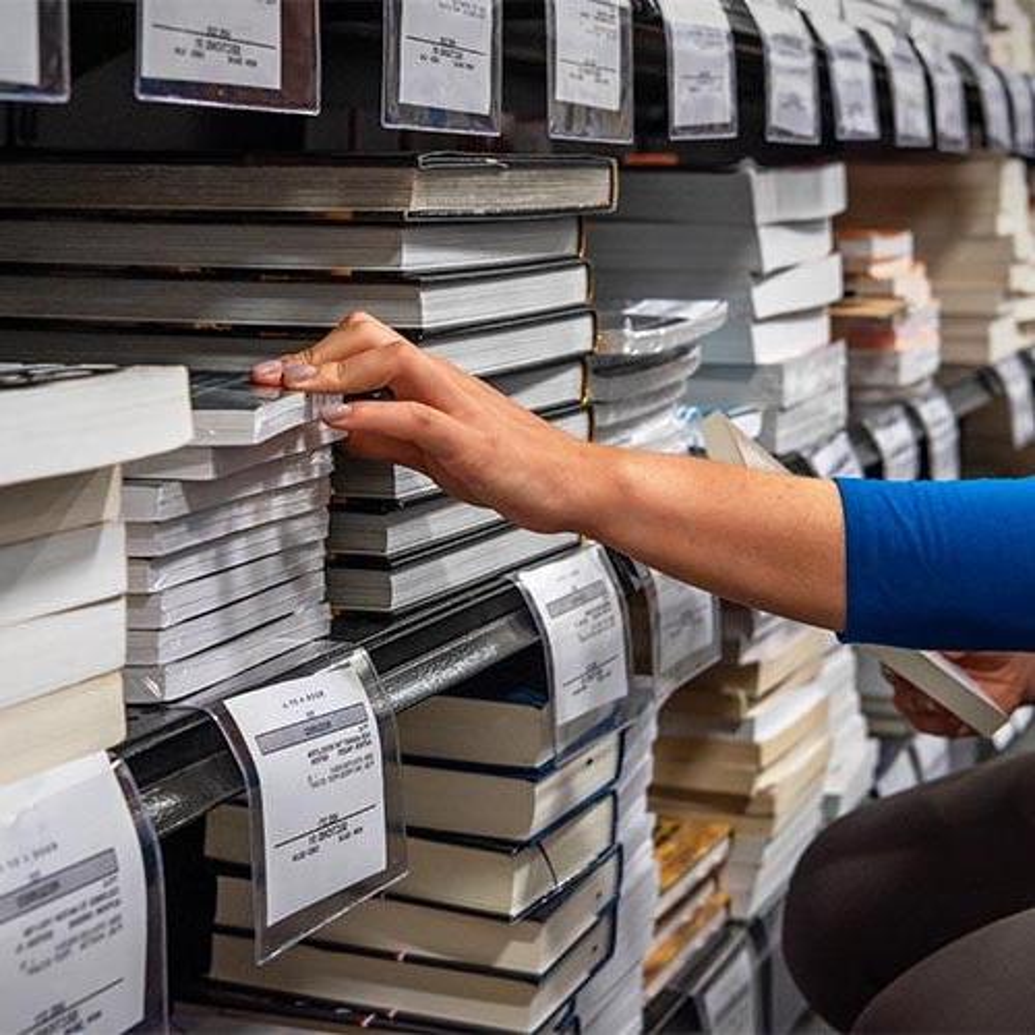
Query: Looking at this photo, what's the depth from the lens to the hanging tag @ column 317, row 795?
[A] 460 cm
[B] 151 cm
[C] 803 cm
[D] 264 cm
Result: [B]
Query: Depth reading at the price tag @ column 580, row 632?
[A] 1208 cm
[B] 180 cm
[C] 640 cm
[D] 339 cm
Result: [B]
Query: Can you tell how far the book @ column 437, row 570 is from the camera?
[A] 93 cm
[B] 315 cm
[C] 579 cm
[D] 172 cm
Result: [D]
